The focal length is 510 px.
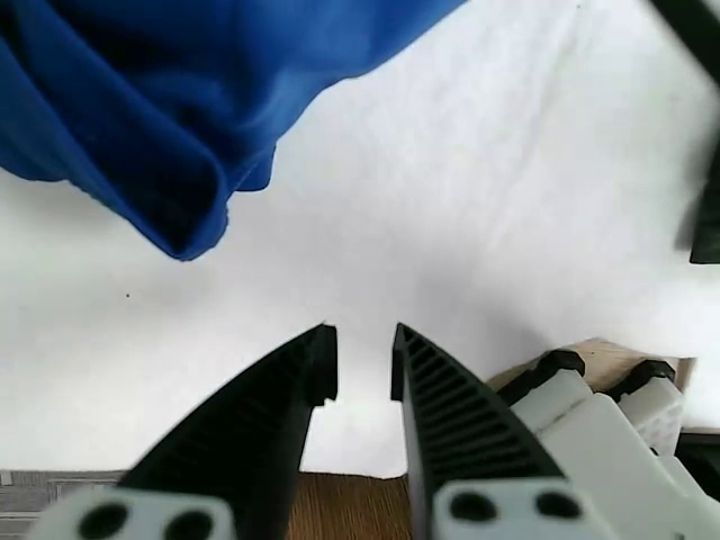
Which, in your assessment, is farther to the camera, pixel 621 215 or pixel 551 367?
pixel 551 367

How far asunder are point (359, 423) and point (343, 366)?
0.04m

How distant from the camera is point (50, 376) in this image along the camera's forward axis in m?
0.18

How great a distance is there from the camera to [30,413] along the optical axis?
0.615 feet

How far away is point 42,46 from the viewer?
0.283 feet

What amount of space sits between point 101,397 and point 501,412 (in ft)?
0.51

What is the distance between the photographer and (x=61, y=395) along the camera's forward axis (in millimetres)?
186

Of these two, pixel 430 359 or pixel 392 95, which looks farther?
pixel 392 95

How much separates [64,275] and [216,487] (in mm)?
110

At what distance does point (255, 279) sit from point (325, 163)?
1.88 inches

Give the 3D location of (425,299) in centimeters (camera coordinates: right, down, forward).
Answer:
(2.5, 1.2, 19.4)

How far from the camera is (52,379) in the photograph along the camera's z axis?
0.18 metres

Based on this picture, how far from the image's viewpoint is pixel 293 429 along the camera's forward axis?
0.333 ft

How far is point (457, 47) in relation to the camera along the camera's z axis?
0.471ft

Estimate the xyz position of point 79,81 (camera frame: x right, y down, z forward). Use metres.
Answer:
(-0.049, -0.032, 0.088)

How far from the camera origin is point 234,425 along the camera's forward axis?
95 millimetres

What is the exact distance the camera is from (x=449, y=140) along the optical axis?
15.9 cm

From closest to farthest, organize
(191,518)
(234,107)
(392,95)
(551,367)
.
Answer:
(191,518)
(234,107)
(392,95)
(551,367)

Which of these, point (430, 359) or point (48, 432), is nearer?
point (430, 359)

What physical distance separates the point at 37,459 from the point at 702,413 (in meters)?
0.32

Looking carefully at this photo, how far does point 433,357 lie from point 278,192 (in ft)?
0.24

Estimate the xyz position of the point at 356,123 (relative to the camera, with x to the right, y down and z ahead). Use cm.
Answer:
(-0.1, -4.3, 15.0)

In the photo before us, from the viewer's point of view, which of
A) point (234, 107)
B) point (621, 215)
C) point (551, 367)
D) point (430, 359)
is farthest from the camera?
point (551, 367)
